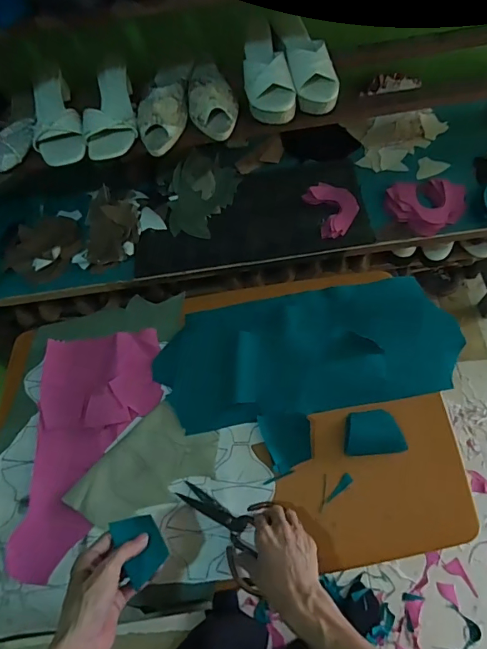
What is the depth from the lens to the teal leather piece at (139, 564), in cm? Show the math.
Edges: (128, 518), (143, 587)
Real span across the view: about 8.7 cm
Span in the image = sqrt((143 - 128)^2 + (587 - 518)^2) = 71 px
Focal length: about 440 px
Distance = focal length * real span / span in the image = 440 * 8.7 / 71 = 53.9 cm
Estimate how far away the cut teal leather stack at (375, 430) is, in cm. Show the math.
Edges: (344, 442), (406, 442)
Real span across the view: about 9.7 cm
Span in the image = 406 - 344 = 62 px
Distance = focal length * real span / span in the image = 440 * 9.7 / 62 = 68.8 cm
